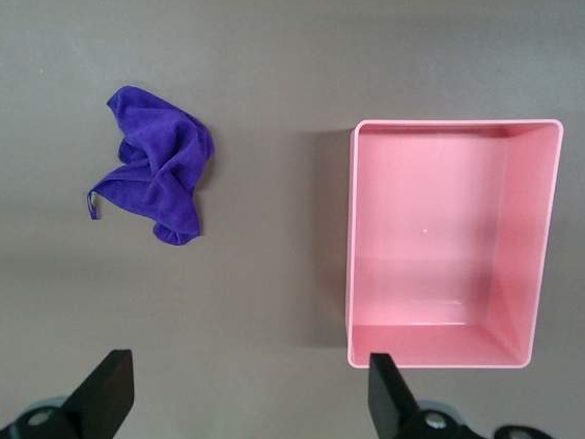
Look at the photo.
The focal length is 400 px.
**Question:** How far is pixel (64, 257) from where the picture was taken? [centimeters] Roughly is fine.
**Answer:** 61 cm

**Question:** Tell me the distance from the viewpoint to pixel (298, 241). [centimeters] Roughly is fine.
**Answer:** 60 cm

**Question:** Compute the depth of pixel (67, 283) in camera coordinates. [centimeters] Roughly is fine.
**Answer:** 62 cm

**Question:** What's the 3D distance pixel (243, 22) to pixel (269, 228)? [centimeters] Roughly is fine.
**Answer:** 29 cm

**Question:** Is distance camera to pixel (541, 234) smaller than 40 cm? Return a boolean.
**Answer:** false

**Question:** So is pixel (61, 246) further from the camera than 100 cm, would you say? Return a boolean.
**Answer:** false

